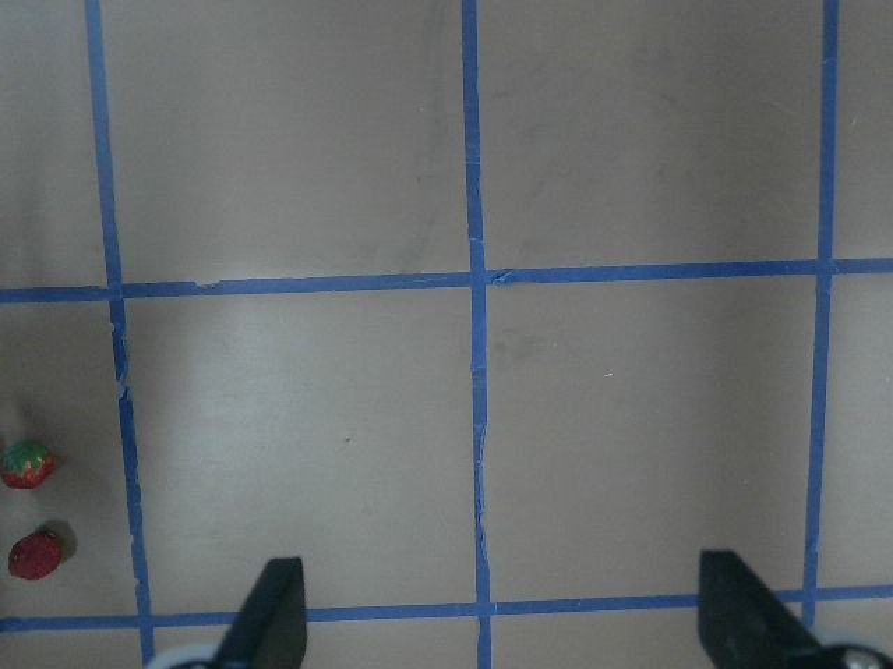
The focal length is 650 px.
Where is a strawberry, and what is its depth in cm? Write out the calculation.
Pixel: (29, 463)
Edge pixels: (8, 448), (40, 481)
Span in pixels = sqrt((40 - 8)^2 + (481 - 448)^2) = 46 px
Real span ≈ 3.0 cm
Depth = focal length * real span / span in pixels = 650 * 3.0 / 46 = 42.4 cm
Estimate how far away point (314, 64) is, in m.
0.418
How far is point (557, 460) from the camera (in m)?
0.454
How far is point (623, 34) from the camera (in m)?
0.418
